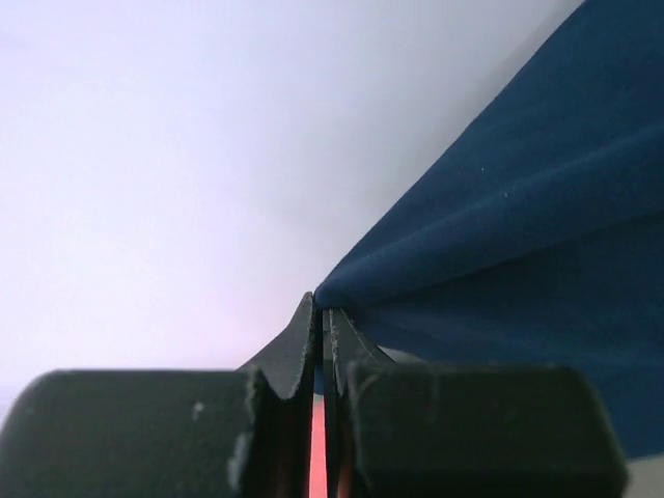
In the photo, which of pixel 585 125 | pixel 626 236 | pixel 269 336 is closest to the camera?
pixel 585 125

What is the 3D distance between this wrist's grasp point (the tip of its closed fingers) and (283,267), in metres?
0.129

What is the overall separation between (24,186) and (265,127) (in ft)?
0.362

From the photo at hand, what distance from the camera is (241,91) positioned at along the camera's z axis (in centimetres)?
17.8

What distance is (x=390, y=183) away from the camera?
0.247 m

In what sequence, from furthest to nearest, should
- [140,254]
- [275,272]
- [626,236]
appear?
[275,272], [140,254], [626,236]

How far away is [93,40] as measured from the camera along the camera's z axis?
148 millimetres

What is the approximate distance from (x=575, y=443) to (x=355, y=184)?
0.216 meters

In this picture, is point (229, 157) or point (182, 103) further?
point (229, 157)

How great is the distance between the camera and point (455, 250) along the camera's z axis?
0.169 meters

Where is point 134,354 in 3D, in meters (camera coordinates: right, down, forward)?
(-0.144, 0.075, 0.294)

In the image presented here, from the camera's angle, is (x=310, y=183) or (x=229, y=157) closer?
(x=229, y=157)

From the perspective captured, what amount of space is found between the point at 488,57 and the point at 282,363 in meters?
0.191

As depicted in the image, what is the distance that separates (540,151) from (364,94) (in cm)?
8.4

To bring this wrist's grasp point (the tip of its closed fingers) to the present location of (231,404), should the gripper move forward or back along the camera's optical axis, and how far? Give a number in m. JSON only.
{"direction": "back", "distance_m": 0.118}

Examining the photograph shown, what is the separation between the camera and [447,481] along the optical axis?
1.12 inches

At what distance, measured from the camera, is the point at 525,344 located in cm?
21.1

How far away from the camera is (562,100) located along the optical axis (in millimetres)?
172

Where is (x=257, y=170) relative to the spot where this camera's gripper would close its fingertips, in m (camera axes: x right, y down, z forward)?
(-0.035, -0.060, 0.061)

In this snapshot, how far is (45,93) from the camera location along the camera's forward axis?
15.6 cm

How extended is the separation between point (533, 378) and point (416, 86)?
19.5cm

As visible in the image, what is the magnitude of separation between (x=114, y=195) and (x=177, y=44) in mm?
81

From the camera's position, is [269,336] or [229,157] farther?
[269,336]

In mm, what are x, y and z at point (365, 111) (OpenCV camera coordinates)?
(16, -70, 205)

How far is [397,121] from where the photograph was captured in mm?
216

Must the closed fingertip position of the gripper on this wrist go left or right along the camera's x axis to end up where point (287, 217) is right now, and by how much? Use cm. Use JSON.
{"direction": "left", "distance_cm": 2.3}

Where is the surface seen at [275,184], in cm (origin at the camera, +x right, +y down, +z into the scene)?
(-3.1, -3.6, 22.1)
